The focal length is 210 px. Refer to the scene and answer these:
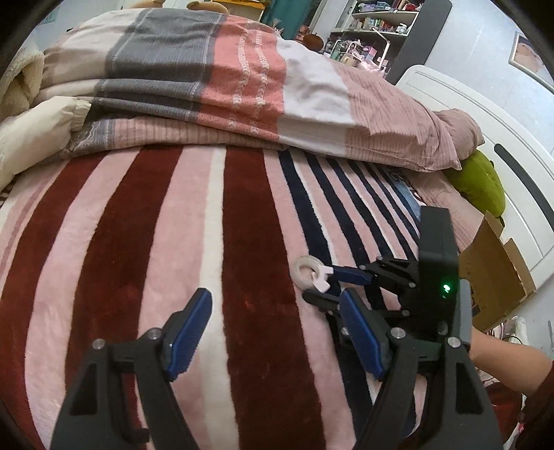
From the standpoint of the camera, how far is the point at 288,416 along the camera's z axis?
127 mm

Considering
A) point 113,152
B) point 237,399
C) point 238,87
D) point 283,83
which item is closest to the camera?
point 237,399

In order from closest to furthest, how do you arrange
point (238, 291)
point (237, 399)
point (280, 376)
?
point (237, 399) → point (280, 376) → point (238, 291)

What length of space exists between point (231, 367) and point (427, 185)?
2.315 feet

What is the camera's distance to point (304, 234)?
277 millimetres

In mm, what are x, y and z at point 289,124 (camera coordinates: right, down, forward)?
(26, -207, 365)

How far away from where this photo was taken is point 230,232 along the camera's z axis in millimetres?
236

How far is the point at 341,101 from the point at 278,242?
35.7 centimetres

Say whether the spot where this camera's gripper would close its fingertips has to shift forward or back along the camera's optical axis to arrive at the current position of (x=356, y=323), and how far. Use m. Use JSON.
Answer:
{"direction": "back", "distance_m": 0.039}

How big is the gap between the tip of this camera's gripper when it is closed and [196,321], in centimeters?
5.4

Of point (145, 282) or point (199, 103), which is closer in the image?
point (145, 282)

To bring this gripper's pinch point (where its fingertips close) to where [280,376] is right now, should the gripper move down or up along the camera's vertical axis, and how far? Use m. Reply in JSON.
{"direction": "down", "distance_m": 0.086}

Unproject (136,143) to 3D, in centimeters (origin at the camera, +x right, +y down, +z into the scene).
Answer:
(-22.2, -14.5, 26.4)

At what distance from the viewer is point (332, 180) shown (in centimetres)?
41.7

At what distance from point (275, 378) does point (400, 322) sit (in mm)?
117

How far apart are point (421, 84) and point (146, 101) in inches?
58.40

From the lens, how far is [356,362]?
0.587 ft

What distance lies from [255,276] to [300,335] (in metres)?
0.074

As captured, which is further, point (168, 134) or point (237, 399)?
point (168, 134)

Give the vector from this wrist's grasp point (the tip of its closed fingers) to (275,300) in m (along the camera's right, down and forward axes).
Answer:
(0.000, 0.031, 0.069)

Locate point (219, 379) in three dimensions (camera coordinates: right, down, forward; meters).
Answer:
(-0.045, 0.114, 0.134)

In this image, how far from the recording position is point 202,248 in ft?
0.687

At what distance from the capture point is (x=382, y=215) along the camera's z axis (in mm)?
394

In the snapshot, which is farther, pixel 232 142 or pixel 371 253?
pixel 232 142

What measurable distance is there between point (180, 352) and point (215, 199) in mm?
217

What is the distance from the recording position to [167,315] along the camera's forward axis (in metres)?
0.154

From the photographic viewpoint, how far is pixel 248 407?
124 millimetres
